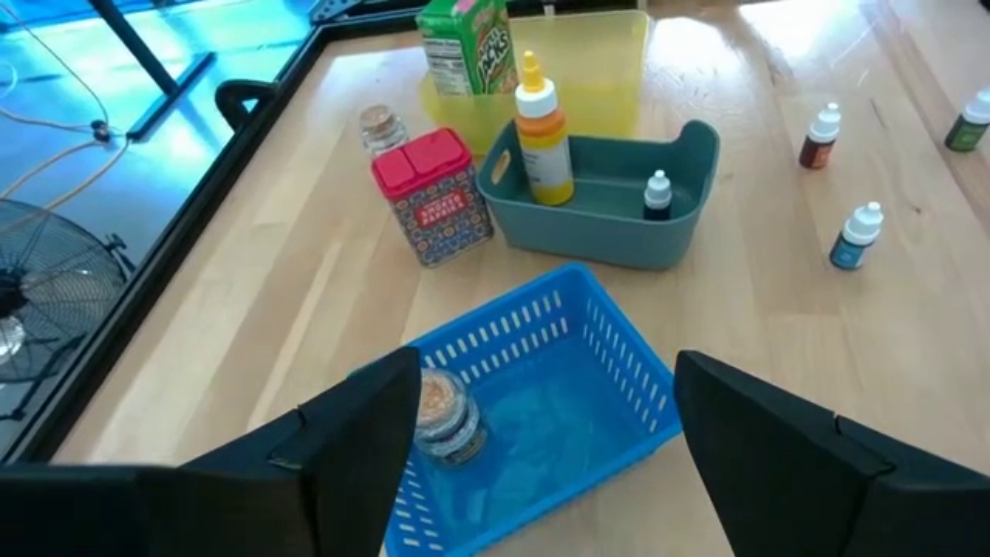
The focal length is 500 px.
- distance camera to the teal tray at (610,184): 401 millimeters.
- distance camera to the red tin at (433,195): 345 millimeters.
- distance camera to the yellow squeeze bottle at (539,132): 347 millimeters.
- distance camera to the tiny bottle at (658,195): 339 millimeters.
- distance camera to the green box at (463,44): 386 millimeters.
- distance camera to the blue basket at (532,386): 310 millimeters.
